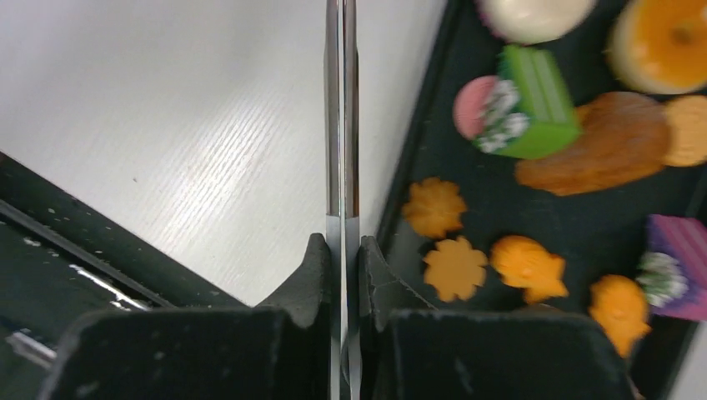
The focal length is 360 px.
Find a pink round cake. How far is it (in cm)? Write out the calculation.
Position in the image: (472, 96)
Edge pixels: (463, 136), (479, 77)
Apparent size = sqrt((479 - 463)^2 + (136 - 77)^2) = 61 px
Physical size: about 4.0 cm
Distance from the camera = focal length * physical size / apparent size = 360 * 4.0 / 61 = 23.6 cm
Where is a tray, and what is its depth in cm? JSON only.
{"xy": [588, 225], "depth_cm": 26.3}
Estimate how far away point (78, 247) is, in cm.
25.3
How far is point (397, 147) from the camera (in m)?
0.249
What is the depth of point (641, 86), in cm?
22.7
